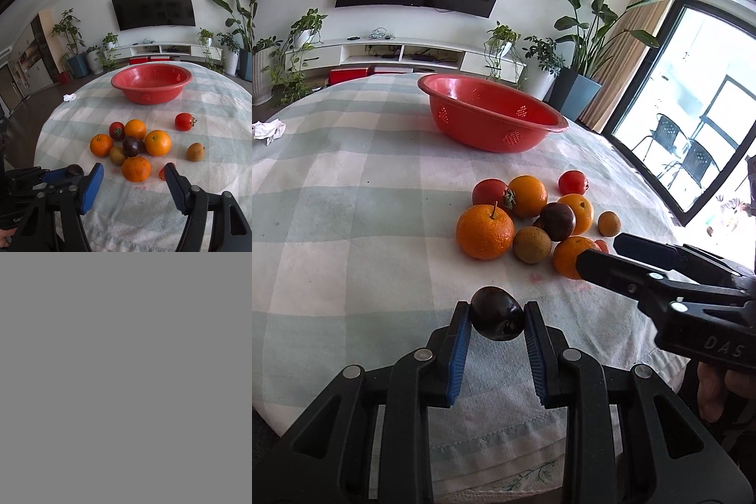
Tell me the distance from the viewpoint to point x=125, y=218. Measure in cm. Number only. 11.3
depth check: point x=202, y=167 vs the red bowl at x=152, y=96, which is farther red bowl at x=152, y=96
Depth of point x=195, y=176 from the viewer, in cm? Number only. 13.1
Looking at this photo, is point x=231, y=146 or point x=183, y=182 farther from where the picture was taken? point x=231, y=146
